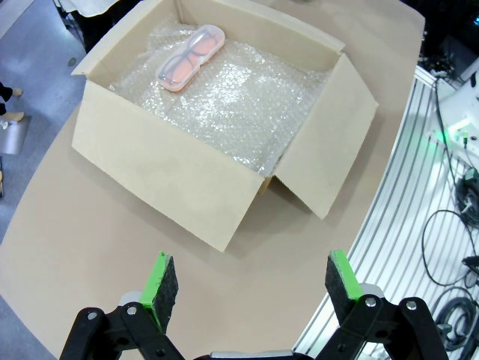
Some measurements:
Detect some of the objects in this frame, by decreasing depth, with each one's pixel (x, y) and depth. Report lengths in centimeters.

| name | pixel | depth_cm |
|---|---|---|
| bubble wrap | [248, 103] | 46.6 |
| cardboard box | [209, 193] | 36.8 |

